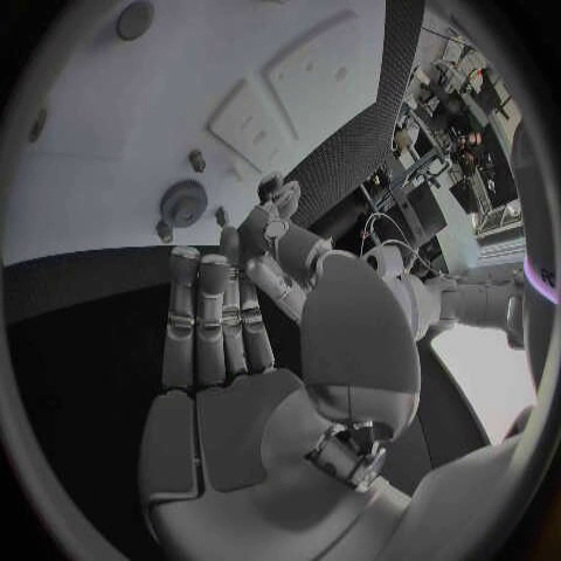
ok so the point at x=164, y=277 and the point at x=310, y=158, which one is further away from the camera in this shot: point at x=164, y=277
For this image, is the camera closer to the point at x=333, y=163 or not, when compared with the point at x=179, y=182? no
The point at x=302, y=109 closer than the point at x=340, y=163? yes
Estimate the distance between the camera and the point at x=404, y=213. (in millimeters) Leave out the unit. 845
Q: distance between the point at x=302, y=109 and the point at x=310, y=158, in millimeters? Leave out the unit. 113
